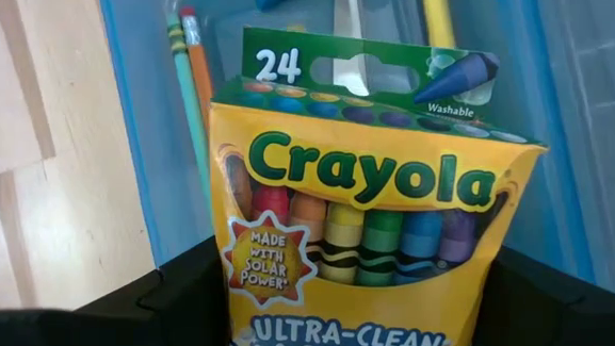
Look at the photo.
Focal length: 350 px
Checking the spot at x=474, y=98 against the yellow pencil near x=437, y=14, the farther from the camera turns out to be the yellow pencil near x=437, y=14.
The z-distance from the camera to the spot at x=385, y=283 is 7.1 cm.
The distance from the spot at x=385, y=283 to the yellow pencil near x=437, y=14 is 11.4 cm.
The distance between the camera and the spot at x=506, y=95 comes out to 14.1 cm.
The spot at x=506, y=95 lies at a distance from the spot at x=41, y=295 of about 25.1 cm.
